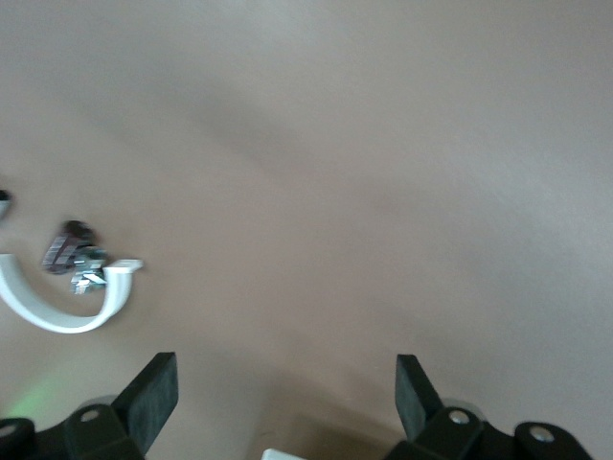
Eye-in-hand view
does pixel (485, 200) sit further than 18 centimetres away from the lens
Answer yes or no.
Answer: Yes.
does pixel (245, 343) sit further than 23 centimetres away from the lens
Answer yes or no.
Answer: Yes.
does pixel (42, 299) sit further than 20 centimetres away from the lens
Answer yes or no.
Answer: Yes.
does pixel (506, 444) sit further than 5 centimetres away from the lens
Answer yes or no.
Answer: Yes.
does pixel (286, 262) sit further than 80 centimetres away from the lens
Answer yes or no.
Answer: No.
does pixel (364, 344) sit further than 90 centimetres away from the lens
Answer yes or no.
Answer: No.
